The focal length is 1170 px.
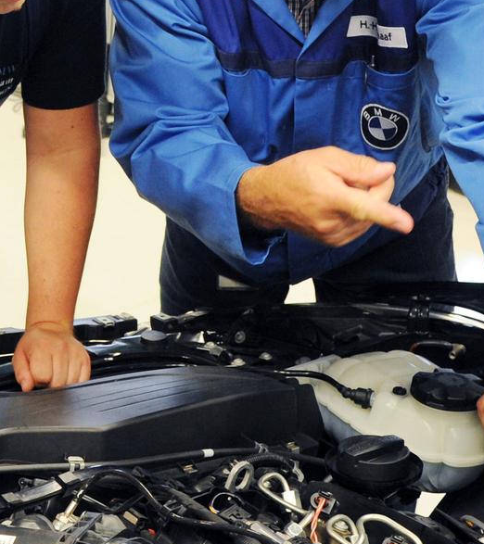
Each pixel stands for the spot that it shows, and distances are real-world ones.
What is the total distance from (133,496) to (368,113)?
0.72m

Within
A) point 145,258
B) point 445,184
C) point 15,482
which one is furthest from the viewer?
point 145,258

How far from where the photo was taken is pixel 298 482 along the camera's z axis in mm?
1284

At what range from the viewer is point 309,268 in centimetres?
179

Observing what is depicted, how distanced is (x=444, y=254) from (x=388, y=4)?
59cm

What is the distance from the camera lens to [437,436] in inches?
53.8

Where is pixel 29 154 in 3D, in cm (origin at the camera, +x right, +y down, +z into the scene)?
(-32, -18, 178)

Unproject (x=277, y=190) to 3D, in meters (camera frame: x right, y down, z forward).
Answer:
(0.04, -0.10, 1.41)

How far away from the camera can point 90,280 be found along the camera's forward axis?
3.97 m

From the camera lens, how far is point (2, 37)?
5.34ft

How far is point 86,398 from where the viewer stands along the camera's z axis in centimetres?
135

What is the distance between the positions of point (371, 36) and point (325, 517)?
2.39ft

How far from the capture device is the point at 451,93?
1475 millimetres

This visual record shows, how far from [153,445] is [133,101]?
54cm

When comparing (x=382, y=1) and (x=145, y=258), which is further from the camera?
(x=145, y=258)

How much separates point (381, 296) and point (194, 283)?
0.41m

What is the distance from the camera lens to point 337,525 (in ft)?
3.98

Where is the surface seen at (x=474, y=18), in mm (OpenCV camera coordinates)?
(302, -329, 1498)

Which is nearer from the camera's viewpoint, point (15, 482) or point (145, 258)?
point (15, 482)

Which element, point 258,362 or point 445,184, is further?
point 445,184

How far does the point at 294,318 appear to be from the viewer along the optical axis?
1.67m

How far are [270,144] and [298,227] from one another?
305mm

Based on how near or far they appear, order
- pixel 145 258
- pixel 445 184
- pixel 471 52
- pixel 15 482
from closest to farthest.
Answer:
1. pixel 15 482
2. pixel 471 52
3. pixel 445 184
4. pixel 145 258
